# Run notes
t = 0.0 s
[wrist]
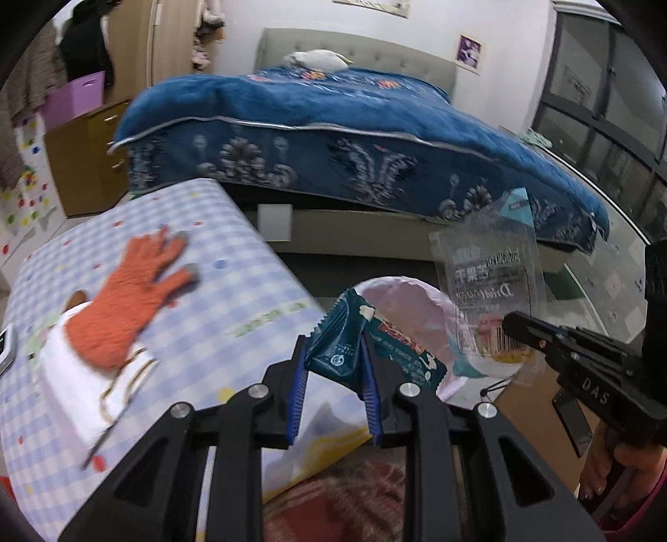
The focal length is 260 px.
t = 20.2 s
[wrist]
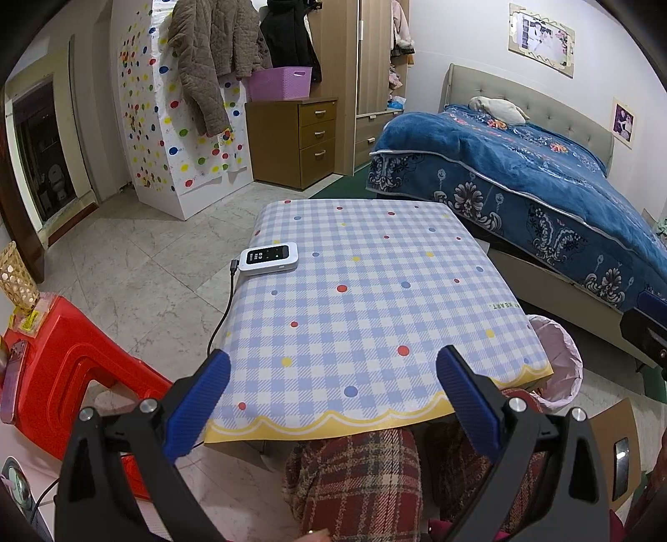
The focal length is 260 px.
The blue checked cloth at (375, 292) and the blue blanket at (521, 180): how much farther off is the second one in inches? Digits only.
5.7
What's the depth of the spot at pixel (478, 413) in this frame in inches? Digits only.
2.7
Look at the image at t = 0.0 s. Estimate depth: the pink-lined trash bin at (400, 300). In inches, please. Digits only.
21.0
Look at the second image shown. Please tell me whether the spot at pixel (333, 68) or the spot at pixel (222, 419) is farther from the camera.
spot at pixel (333, 68)
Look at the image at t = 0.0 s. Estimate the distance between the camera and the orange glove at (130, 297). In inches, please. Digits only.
7.8
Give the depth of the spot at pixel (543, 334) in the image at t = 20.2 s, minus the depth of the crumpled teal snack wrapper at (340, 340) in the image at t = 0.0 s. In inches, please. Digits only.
16.4
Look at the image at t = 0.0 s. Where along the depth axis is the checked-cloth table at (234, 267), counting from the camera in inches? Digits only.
10.4
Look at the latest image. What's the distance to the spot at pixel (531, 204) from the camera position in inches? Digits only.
20.9
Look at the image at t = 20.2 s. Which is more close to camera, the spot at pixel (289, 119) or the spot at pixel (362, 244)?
spot at pixel (362, 244)
